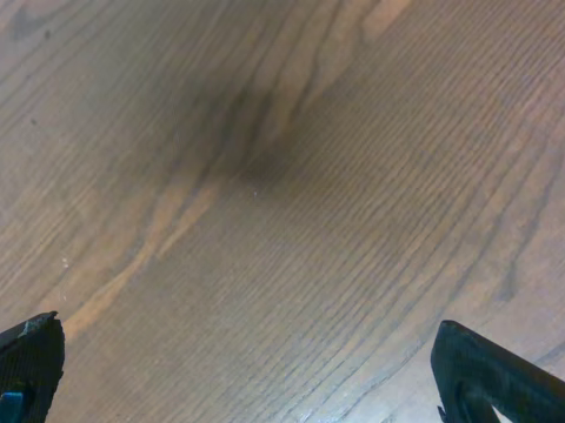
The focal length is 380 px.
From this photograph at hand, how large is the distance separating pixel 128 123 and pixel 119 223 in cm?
8.4

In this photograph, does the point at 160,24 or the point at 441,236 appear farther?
the point at 160,24

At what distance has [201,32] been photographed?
308 millimetres

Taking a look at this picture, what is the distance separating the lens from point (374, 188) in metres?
0.27

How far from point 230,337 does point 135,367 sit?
0.248ft

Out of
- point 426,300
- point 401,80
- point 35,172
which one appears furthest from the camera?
point 35,172

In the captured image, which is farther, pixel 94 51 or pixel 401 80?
pixel 94 51

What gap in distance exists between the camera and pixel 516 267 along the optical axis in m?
0.25

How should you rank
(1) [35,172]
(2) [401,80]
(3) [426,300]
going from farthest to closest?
(1) [35,172] > (2) [401,80] > (3) [426,300]

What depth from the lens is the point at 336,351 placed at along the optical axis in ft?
0.83

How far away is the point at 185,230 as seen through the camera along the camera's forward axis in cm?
28.2

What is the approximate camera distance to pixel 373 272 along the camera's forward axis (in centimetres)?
25.8

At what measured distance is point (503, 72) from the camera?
10.53 inches

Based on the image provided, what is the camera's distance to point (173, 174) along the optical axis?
0.29 meters

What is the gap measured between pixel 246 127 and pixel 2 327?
258 millimetres

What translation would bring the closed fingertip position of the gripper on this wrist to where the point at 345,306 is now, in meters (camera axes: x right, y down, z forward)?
(0.051, 0.028, 0.162)

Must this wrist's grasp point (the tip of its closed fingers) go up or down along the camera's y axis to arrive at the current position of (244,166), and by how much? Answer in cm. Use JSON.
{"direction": "up", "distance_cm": 6.8}

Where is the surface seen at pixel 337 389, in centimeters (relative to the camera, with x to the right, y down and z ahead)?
(3.4, 11.4, 24.9)

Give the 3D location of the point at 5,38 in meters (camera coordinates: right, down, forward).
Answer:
(-0.269, -0.169, 0.341)

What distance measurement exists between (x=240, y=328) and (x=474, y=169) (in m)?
0.19

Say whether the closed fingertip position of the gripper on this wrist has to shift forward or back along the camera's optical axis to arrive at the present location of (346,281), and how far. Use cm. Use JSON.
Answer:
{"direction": "forward", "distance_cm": 16.5}

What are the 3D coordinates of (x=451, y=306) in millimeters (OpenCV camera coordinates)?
(104, 59, 248)

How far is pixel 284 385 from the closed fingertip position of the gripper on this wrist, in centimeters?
17.9

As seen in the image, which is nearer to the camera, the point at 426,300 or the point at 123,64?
the point at 426,300

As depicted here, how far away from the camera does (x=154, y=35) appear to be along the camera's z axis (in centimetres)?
31.5

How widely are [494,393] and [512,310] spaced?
19.5 centimetres

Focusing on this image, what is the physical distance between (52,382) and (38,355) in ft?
0.04
